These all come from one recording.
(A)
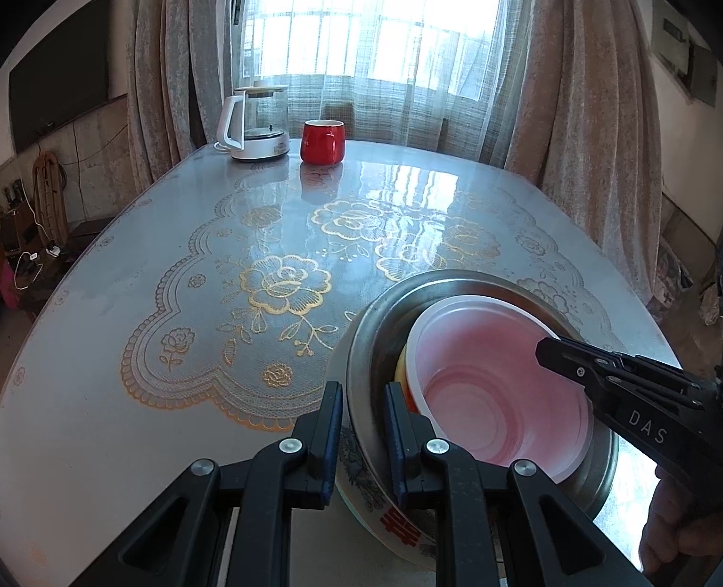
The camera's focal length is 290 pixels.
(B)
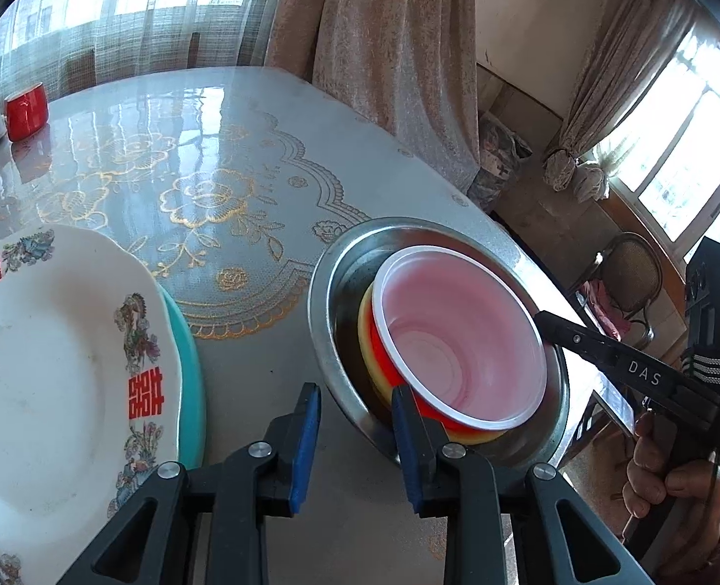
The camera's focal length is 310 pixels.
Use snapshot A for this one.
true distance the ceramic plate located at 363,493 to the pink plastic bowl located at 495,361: 4.5 in
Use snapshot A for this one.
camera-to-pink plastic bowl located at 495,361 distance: 6.6 in
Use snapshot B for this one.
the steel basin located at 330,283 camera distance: 5.4 in
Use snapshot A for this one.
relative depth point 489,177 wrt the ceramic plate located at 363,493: 22.2 in
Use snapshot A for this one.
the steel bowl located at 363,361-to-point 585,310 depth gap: 7.3 in
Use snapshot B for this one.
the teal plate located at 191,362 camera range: 5.2 in
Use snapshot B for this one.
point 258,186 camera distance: 10.5 in
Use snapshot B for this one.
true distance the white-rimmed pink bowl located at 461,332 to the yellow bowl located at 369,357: 3.2 in
